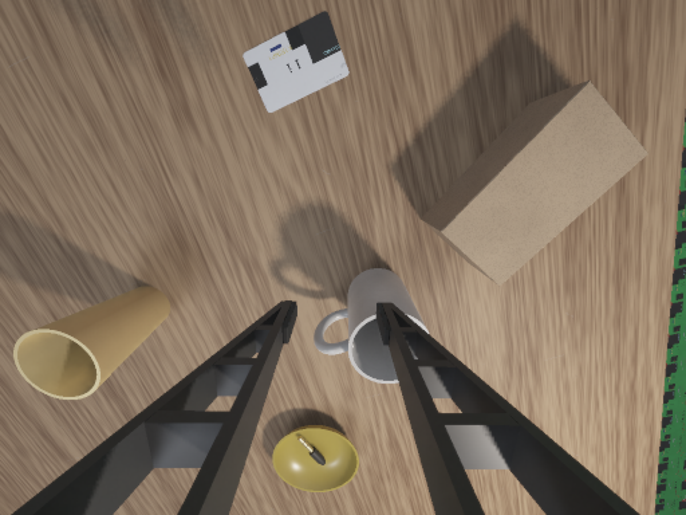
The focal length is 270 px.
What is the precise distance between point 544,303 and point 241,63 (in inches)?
16.32

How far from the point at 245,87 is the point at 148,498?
61.1 cm

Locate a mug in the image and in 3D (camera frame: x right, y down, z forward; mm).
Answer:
[369,335], at (28, 85, 294)

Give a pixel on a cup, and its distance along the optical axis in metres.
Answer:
(97, 334), 0.232 metres

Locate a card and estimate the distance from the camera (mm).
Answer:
(296,62), 253 mm

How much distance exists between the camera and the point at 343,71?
0.255 meters

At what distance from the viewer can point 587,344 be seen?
337mm

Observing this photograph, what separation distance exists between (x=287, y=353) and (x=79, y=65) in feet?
1.196

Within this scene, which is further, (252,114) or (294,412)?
(294,412)

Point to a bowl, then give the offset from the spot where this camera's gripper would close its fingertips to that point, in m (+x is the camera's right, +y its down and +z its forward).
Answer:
(308,470), offset (-0.047, 0.285, 0.265)

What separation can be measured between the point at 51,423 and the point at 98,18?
514 mm

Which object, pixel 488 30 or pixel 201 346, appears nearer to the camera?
pixel 488 30

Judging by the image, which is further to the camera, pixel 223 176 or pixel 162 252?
pixel 162 252

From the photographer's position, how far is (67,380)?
0.247 m

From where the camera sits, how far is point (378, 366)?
0.817 feet

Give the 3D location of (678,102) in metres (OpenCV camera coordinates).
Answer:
(0.319, -0.147, 0.259)

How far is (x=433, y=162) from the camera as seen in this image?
278 millimetres

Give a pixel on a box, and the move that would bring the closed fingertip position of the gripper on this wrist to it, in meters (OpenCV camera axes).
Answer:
[535, 180], offset (0.156, -0.086, 0.085)

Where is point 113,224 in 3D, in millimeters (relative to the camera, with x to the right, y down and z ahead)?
(-255, -36, 302)

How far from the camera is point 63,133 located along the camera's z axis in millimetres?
275

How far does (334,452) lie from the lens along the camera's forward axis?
0.392 m

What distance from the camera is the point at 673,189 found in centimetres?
28.2
